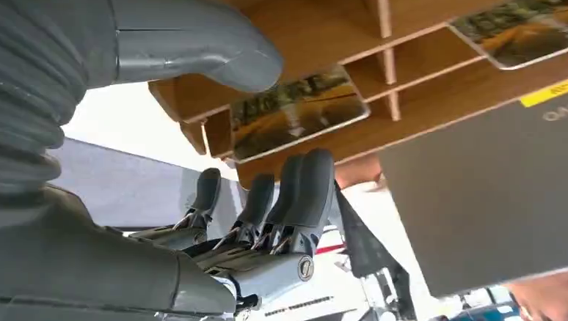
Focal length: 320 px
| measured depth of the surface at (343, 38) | 147 mm |
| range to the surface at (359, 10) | 150 mm |
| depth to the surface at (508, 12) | 133 mm |
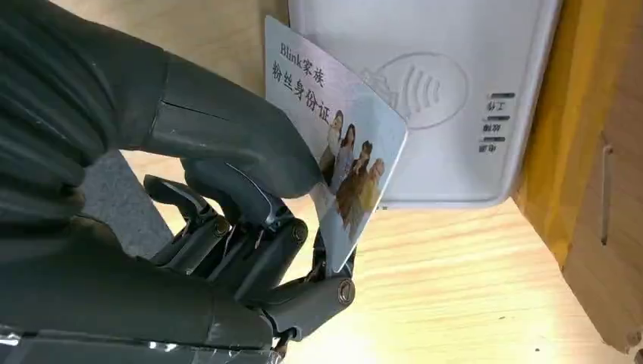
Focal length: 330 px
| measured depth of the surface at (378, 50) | 140 mm |
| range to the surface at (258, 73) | 175 mm |
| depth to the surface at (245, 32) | 165 mm |
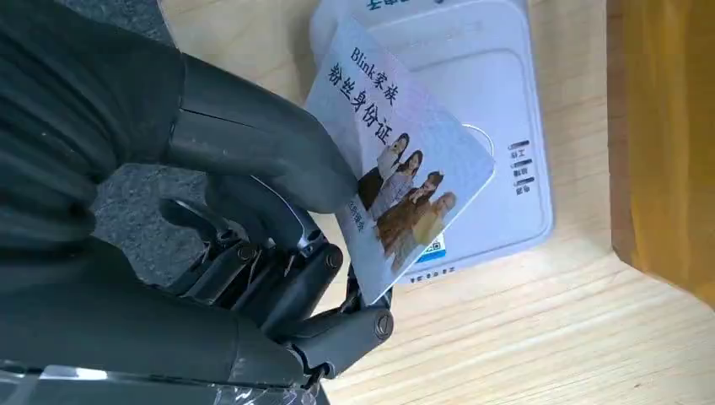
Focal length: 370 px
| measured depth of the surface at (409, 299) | 219 mm |
